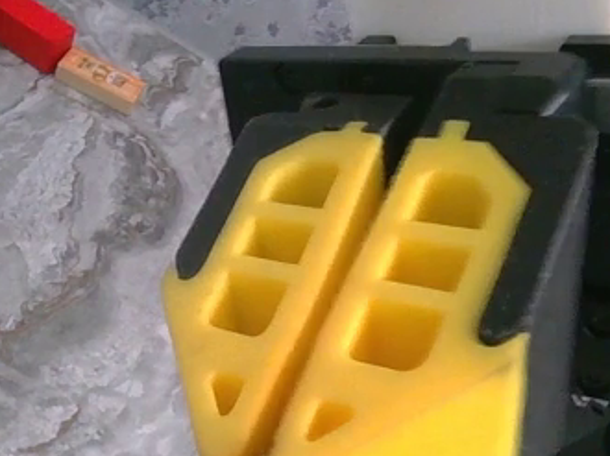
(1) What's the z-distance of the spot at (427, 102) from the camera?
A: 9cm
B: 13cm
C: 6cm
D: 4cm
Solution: B: 13cm
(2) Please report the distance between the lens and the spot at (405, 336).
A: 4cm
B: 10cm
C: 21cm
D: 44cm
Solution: B: 10cm
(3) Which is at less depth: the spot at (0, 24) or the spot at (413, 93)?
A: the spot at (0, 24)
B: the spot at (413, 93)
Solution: B: the spot at (413, 93)
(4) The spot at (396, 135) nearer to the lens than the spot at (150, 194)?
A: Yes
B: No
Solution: A: Yes
